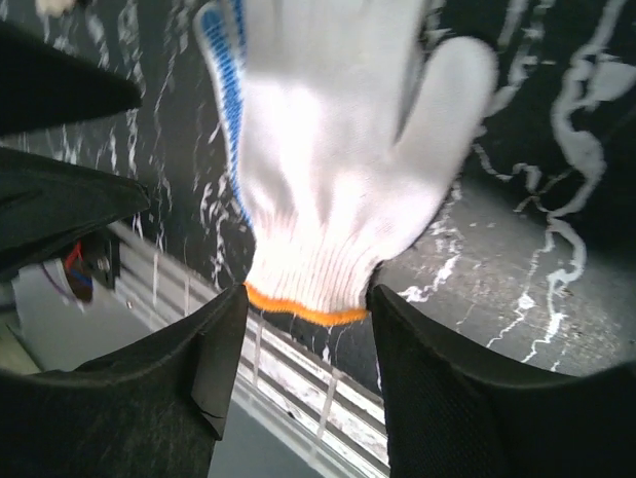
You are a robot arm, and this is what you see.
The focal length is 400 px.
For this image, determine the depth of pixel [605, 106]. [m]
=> 0.154
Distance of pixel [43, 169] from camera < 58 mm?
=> No.
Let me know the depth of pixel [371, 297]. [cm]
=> 23.9
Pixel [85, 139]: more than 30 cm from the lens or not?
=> Yes.
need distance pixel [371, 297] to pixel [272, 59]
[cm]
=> 15.1
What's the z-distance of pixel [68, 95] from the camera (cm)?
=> 19.0
